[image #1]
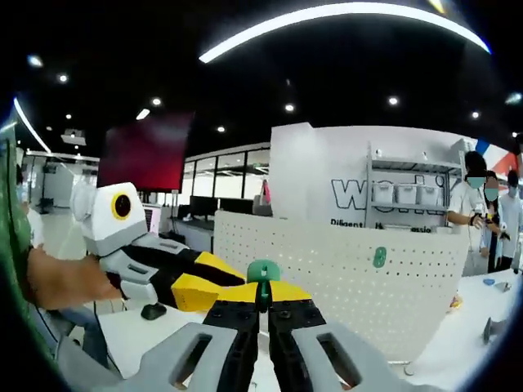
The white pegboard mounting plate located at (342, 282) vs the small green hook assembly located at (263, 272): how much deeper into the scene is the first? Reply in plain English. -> 20.0 cm behind.
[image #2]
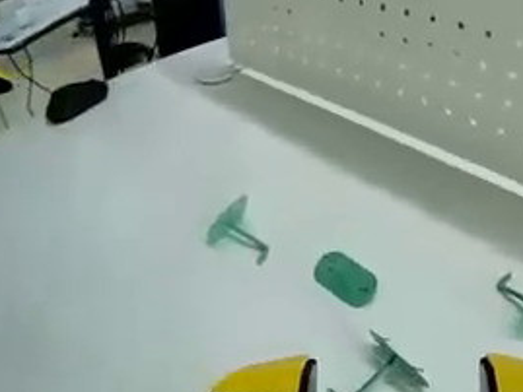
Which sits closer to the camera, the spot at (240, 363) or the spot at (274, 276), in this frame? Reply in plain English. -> Looks like the spot at (240, 363).
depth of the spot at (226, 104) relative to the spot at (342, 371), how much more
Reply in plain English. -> The spot at (226, 104) is farther by 27.6 cm.
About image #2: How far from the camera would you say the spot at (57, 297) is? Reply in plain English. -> Close to 27.9 cm.
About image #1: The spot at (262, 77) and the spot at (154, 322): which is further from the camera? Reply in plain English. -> The spot at (262, 77) lies farther out.
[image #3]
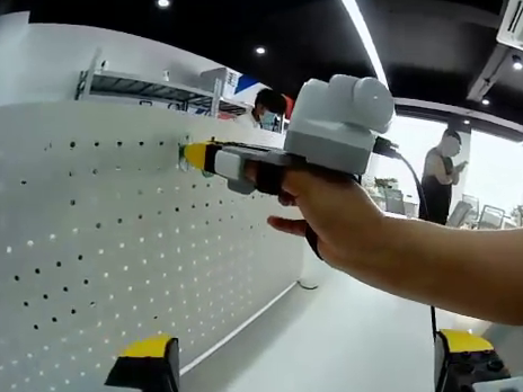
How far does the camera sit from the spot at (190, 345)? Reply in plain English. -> Somewhere near 30.5 cm.
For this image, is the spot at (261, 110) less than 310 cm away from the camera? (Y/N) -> Y
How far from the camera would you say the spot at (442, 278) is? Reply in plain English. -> It's 11.9 cm away.
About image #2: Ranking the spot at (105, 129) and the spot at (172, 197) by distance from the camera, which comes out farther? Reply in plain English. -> It would be the spot at (105, 129).
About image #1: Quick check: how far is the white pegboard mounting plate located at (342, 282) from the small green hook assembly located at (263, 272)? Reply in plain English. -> I'd say 29.1 cm.
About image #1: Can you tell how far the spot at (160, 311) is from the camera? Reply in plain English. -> That's 41.6 cm.
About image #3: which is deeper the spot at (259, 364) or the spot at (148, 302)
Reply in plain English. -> Looks like the spot at (259, 364).
